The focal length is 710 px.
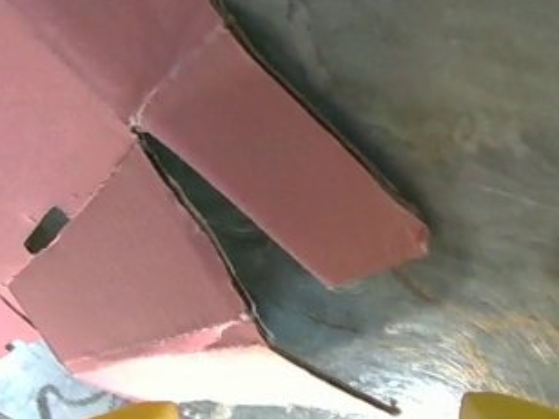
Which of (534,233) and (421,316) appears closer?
(534,233)

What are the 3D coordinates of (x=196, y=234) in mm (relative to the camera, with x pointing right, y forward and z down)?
(-12, 108, 4)

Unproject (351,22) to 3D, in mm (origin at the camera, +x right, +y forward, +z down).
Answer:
(7, 67, -18)

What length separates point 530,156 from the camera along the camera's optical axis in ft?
0.22

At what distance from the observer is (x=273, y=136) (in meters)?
0.08

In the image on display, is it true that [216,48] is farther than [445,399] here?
No

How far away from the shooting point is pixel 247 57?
79mm

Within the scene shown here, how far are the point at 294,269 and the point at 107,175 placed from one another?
3.3 cm

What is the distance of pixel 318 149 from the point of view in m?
0.08

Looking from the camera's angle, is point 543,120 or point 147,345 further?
point 147,345

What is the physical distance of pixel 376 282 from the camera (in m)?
0.10

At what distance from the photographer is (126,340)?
0.15 meters

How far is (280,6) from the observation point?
71 mm

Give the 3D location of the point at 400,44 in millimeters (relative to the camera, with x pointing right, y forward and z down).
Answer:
(11, 65, -16)

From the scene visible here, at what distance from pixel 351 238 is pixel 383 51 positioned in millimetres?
28

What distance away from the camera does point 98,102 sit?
99mm

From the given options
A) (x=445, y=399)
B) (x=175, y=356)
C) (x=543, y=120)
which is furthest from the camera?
(x=175, y=356)

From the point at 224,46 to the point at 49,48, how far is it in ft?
0.10

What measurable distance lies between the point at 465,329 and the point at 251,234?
3.5cm

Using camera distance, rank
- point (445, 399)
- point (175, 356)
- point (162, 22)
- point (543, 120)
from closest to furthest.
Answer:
point (543, 120), point (162, 22), point (445, 399), point (175, 356)

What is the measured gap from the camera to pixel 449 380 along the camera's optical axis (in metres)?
0.10

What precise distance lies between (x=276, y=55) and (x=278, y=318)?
60 millimetres

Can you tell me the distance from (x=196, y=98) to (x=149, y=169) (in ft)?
0.07
